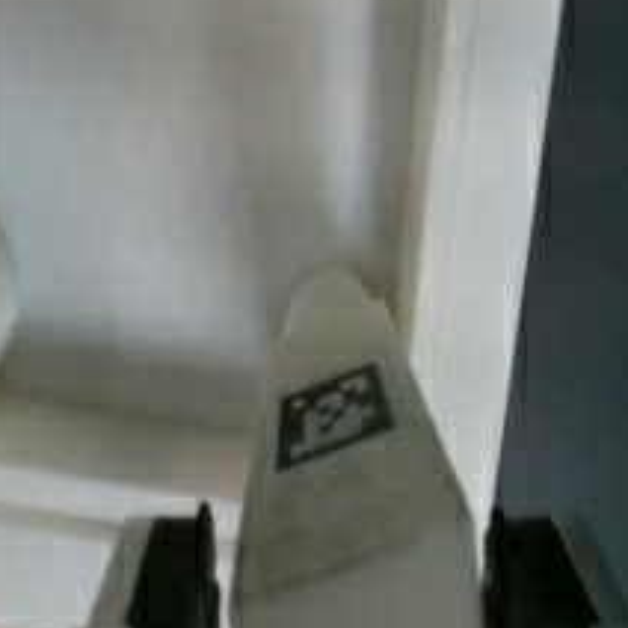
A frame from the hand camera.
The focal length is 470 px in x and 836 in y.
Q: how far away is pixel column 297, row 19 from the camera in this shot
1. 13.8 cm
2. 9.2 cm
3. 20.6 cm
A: 1. 13.8 cm
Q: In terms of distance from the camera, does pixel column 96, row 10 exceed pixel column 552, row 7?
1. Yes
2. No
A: 1. Yes
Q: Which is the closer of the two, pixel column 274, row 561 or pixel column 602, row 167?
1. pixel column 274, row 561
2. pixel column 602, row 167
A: 1. pixel column 274, row 561
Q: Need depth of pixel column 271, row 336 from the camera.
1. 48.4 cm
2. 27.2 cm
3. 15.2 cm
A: 3. 15.2 cm
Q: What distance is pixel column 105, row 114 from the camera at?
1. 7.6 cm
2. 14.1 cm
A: 2. 14.1 cm
